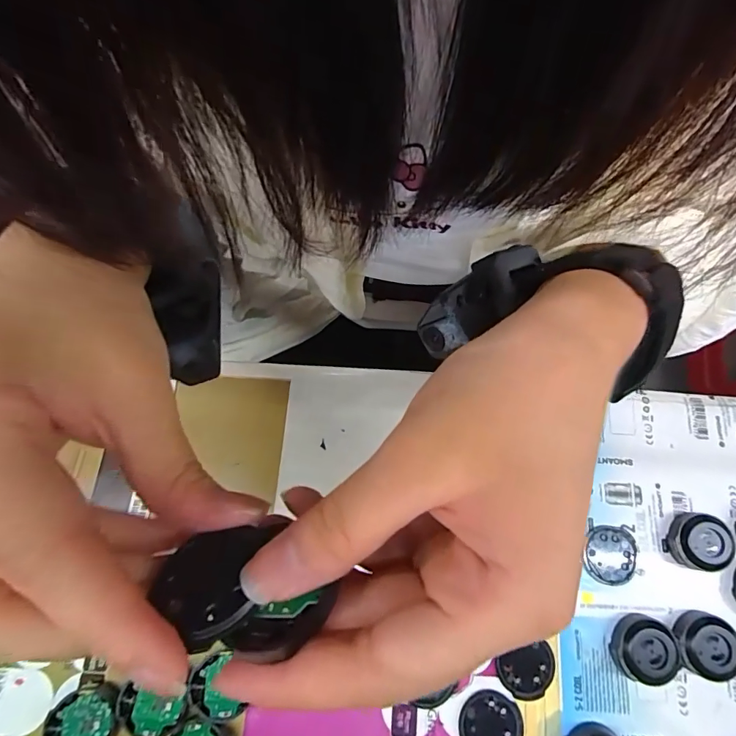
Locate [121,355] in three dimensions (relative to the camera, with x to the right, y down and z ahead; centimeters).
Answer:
(-6.3, -0.3, 11.7)

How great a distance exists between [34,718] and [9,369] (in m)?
0.23

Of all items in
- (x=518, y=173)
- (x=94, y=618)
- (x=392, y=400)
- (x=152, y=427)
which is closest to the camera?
(x=94, y=618)

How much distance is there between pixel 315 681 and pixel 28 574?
0.192 ft

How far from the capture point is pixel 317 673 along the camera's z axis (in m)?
0.09

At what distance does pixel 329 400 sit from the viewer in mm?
259

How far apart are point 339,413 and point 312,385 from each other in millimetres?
23

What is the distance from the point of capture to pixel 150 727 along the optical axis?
20.3cm

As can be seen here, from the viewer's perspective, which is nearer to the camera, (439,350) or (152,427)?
(152,427)

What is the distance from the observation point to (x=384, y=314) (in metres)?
0.31

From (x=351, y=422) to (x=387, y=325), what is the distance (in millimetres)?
90

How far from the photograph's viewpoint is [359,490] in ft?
0.32

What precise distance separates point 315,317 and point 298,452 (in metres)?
0.11

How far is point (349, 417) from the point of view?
25.6cm

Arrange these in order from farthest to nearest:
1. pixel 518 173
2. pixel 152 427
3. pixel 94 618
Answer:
pixel 518 173, pixel 152 427, pixel 94 618

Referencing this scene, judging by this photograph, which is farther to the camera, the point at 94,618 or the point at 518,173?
the point at 518,173

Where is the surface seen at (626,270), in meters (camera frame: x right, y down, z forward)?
(0.086, -0.032, 0.138)

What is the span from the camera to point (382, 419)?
25.2cm

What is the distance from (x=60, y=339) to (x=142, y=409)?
0.02 meters

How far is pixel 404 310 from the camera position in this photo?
1.007 ft

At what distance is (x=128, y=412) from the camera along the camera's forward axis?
115mm

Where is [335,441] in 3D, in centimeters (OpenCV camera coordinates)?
(-1.8, 4.4, 25.4)
